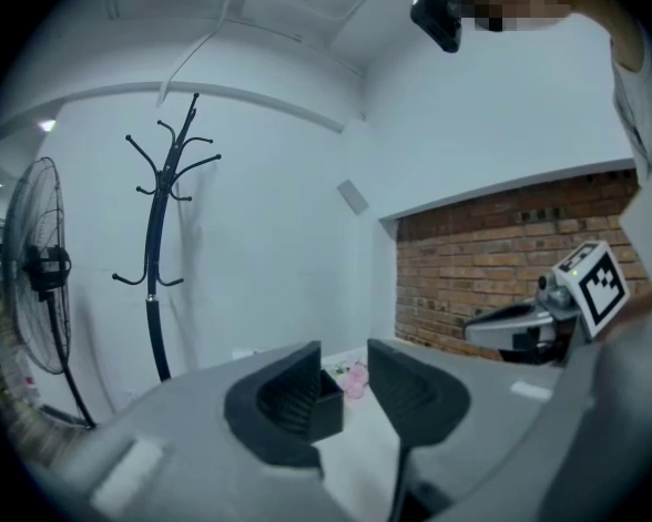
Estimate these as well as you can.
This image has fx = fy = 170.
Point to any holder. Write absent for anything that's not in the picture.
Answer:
328,411
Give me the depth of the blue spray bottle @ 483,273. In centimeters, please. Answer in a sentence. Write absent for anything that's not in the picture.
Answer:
absent
